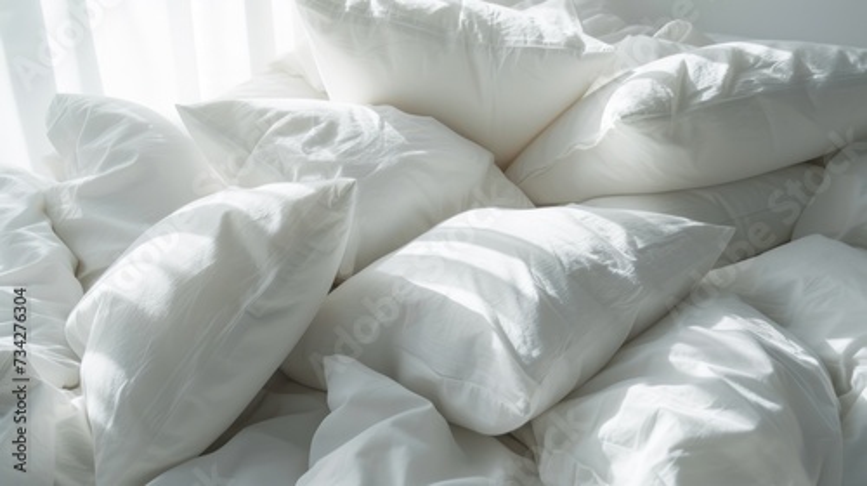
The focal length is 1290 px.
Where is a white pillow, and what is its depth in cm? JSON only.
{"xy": [508, 308], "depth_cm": 158.3}
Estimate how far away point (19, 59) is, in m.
2.060
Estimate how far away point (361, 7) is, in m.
2.065
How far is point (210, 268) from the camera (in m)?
1.581
